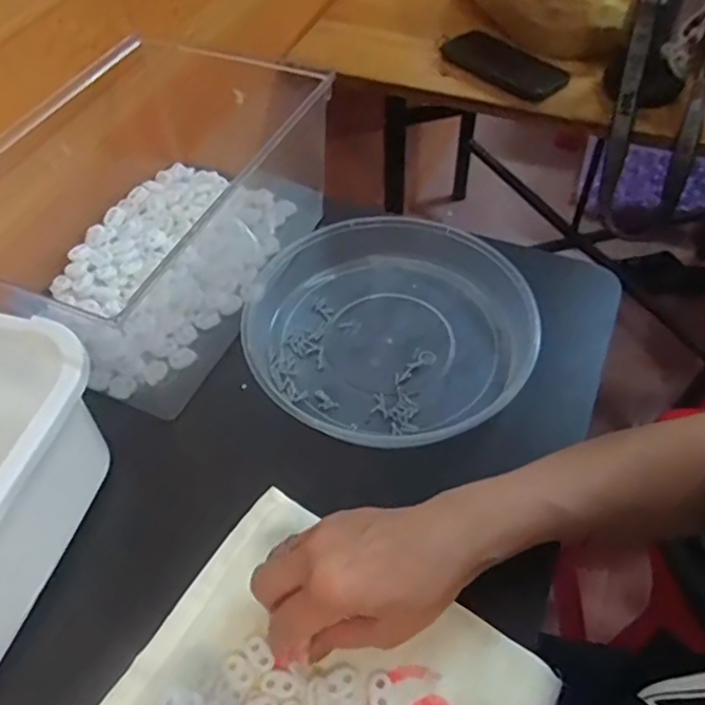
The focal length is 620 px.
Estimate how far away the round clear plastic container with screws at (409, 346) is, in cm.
52.2
